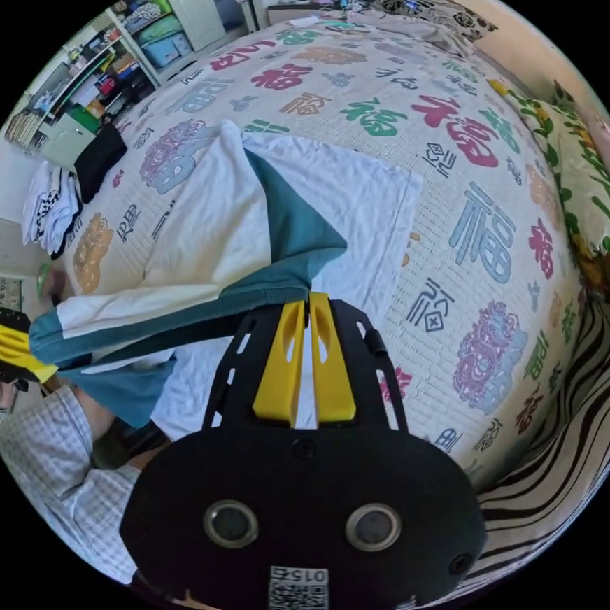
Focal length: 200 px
[INFO] deeper object, the spot at pixel (394, 206) vs the spot at pixel (143, 245): the spot at pixel (143, 245)
[INFO] 3D dist the spot at pixel (143, 245) to the spot at pixel (441, 420): 0.508 m
[INFO] the spot at pixel (451, 338) → the spot at pixel (394, 206) length: 0.177 m
[INFO] the spot at pixel (238, 229) to the spot at pixel (158, 364) dist: 0.212 m
[INFO] the spot at pixel (238, 229) depth: 0.221 m
[INFO] camera depth of the spot at pixel (158, 364): 0.223 m
